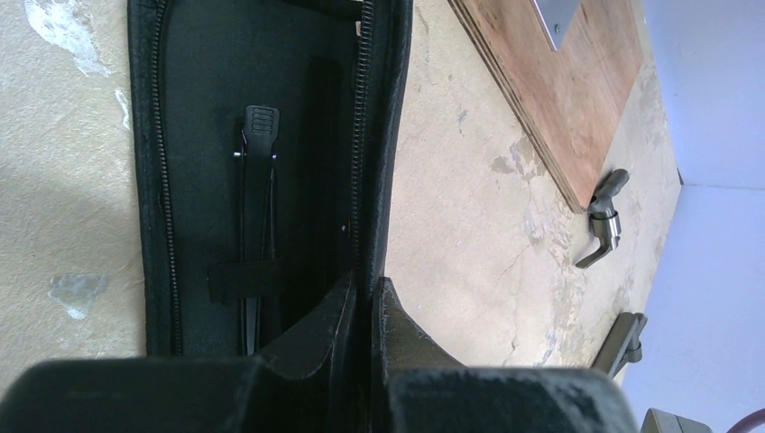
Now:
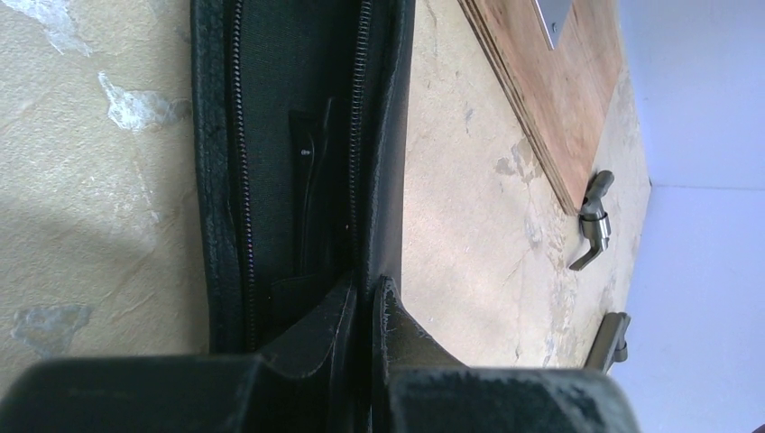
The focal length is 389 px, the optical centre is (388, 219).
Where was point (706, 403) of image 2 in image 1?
[725, 410]
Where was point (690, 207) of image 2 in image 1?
[723, 208]
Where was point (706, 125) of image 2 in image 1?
[741, 123]
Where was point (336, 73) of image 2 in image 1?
[323, 82]
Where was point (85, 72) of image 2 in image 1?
[105, 90]
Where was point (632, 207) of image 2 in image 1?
[656, 206]
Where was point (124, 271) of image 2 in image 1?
[134, 250]
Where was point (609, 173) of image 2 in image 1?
[624, 172]
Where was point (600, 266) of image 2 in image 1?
[614, 265]
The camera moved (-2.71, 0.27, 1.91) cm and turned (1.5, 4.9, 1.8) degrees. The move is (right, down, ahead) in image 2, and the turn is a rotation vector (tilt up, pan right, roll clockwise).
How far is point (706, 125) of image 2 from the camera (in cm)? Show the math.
In image 1: (741, 123)
Lens distortion: small
With the camera's turn undone = (741, 123) rotated by (-1.5, -4.9, -1.8) degrees = (680, 130)
Shift in x = 680 - 706 = -26 px
Pixels from centre = 680 - 388 = 292 px
Depth = (focal length * move right - pixels from centre * move ahead) / shift = (389 * (-2.71) - 292 * 1.91) / (-26) = (-1054.19 - 557.72) / (-26) = -1611.91 / (-26) = 62.0 cm
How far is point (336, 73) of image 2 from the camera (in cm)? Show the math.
In image 1: (323, 82)
Lens distortion: small
With the camera's turn undone = (323, 82) rotated by (-1.5, -4.9, -1.8) degrees = (285, 94)
Shift in x = 285 - 336 = -51 px
Pixels from centre = 285 - 388 = -103 px
Depth = (focal length * move right - pixels from centre * move ahead) / shift = (389 * (-2.71) - (-103) * 1.91) / (-51) = (-1054.19 - (-196.73)) / (-51) = -857.46 / (-51) = 16.8 cm
